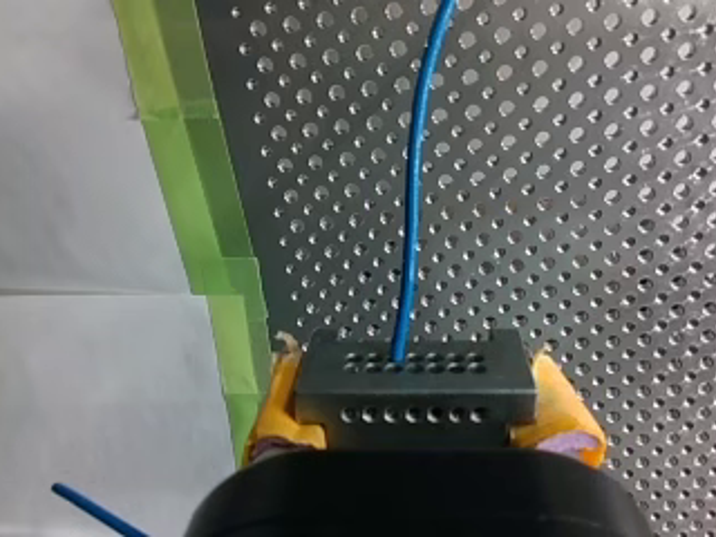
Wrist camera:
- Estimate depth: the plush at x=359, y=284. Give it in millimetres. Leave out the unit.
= Not found
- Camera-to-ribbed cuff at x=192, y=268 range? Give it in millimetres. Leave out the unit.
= Ribbed cuff not visible
